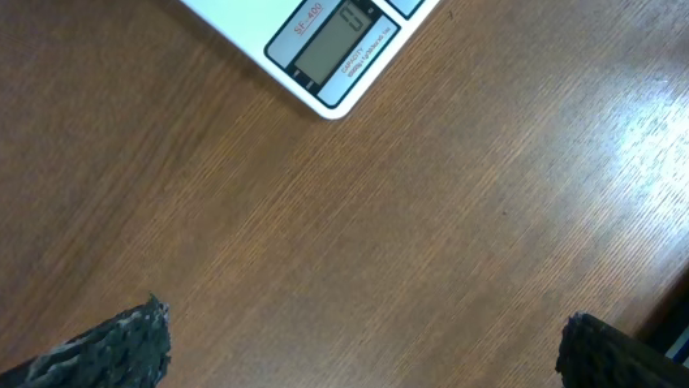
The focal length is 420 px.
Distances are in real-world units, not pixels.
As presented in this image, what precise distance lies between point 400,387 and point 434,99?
195 mm

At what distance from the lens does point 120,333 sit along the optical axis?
0.081m

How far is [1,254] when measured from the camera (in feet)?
0.945

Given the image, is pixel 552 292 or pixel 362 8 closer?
pixel 362 8

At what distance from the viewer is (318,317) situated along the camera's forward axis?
286mm

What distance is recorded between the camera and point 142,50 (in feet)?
0.915

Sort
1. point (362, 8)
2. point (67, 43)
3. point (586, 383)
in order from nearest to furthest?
point (586, 383) < point (362, 8) < point (67, 43)

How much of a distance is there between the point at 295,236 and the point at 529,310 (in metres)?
0.167

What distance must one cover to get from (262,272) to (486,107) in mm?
185

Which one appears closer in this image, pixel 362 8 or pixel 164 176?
pixel 362 8

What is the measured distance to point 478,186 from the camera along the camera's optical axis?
0.278m

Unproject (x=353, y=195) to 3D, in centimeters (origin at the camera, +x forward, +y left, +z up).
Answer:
(28.1, -0.7, -0.1)

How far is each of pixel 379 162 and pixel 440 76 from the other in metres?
0.070

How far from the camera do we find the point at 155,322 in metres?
0.094

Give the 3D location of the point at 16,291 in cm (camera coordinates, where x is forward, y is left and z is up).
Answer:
(28.9, 21.3, -6.3)

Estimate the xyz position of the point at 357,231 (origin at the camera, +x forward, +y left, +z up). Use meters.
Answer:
(0.282, -0.009, -0.024)

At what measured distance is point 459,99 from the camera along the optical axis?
276 mm

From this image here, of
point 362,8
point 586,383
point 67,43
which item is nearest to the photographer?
point 586,383

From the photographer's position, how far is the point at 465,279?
282mm

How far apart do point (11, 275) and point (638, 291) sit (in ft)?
1.381

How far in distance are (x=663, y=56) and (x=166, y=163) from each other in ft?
1.124

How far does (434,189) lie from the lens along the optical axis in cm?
27.9

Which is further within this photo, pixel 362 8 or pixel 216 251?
pixel 216 251
